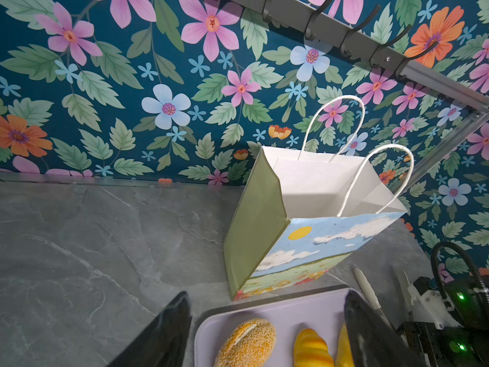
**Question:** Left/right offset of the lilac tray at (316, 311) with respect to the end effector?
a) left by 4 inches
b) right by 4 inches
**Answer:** b

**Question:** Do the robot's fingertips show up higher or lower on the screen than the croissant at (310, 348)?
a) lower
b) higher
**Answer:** b

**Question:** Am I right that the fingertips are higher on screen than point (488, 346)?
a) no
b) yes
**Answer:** b

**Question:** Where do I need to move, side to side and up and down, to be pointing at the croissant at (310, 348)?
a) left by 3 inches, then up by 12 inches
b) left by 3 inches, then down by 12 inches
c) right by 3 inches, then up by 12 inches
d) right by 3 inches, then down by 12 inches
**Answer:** d

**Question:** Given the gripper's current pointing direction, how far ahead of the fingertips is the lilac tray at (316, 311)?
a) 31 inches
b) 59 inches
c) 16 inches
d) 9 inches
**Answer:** d

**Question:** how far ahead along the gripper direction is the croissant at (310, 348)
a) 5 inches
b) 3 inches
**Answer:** a

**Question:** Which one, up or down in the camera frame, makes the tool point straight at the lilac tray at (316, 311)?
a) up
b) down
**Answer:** b

